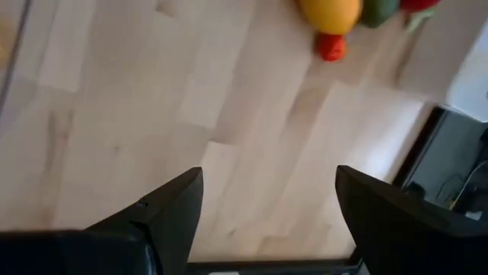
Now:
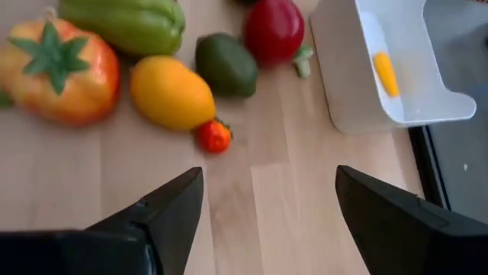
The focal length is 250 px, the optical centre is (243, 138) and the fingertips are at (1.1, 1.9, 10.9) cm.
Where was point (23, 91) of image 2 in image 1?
out of view
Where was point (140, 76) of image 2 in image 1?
out of view
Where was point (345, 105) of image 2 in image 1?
[416, 67]
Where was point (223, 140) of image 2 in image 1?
[339, 55]
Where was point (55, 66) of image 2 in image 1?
out of view
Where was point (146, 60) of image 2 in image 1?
out of view
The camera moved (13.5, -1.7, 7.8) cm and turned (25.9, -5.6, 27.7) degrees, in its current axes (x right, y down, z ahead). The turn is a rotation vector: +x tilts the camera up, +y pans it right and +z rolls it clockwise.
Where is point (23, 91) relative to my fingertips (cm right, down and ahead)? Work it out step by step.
Same point in image 1: out of view, so can't triangulate
Depth ~ 16.9 cm
Right of the camera ~ -15.1 cm
Down from the camera ~ -3.2 cm
Offset = (right, down, depth) - fingertips = (-15.1, -3.2, 16.9) - (1.1, 1.9, 10.9) = (-16.2, -5.1, 6.0) cm
If I closed now, would that point be between the fingertips? no
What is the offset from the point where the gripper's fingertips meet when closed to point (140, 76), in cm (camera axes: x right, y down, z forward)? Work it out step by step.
Same point in image 1: out of view, so can't triangulate
Depth ~ 20.4 cm
Right of the camera = (x - centre x) * depth / focal length = (140 - 243) * 20.4 / 250 = -8.4 cm
Down from the camera = (y - centre y) * depth / focal length = (76 - 138) * 20.4 / 250 = -5.1 cm
Offset = (right, down, depth) - fingertips = (-8.4, -5.1, 20.4) - (1.1, 1.9, 10.9) = (-9.5, -7.0, 9.5) cm
If I closed now, would that point be between the fingertips? no
